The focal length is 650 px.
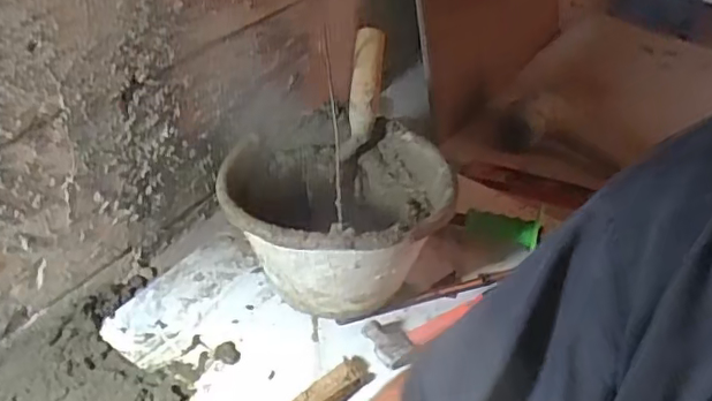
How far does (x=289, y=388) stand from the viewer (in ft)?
2.208

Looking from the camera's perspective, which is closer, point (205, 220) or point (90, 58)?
point (90, 58)

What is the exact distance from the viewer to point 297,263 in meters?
0.658

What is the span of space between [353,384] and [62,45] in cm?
42.3

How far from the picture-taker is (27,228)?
62.7 centimetres

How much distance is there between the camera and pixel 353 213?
28.44 inches

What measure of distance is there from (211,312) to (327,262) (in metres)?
0.172

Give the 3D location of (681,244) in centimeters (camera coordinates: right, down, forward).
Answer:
(11.2, 1.5, 22.4)

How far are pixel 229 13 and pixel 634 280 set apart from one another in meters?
0.617

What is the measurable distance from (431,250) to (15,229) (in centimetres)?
44.7

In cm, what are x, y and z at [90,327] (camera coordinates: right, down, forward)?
(-29.0, 13.9, 71.4)

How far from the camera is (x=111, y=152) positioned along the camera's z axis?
2.208 ft

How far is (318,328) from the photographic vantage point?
28.64 inches

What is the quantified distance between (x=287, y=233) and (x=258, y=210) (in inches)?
8.24

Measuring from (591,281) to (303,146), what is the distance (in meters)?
0.539

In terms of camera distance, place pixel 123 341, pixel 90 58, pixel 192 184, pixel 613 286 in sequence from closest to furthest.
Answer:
pixel 613 286 → pixel 90 58 → pixel 123 341 → pixel 192 184

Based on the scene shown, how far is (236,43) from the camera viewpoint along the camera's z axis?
30.55 inches

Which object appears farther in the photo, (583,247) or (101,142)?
(101,142)

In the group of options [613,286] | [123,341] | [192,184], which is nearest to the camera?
[613,286]

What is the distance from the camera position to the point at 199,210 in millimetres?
832

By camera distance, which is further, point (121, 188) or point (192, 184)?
point (192, 184)

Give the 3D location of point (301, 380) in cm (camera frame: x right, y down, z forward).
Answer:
(-5.7, 18.8, 68.3)

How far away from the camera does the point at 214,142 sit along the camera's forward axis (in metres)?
0.800
